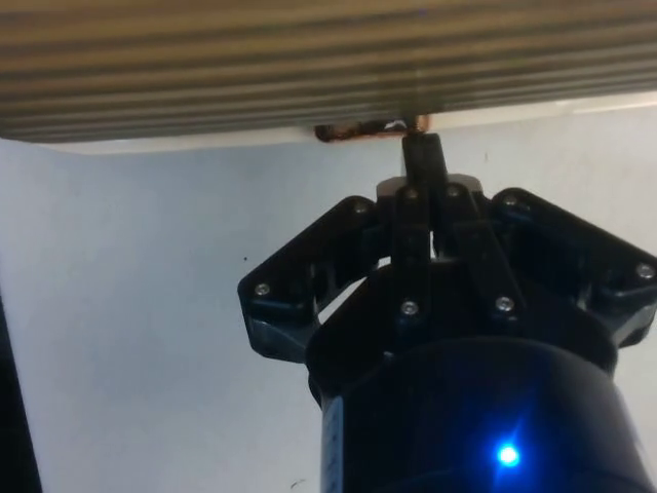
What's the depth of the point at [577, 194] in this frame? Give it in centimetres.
About 40.3 cm.
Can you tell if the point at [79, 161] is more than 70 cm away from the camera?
No.
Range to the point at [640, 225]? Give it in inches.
About 16.2 in.
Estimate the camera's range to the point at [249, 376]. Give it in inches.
About 19.2 in.
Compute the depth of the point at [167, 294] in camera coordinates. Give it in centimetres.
About 45.7 cm.
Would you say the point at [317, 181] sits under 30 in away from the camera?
Yes.
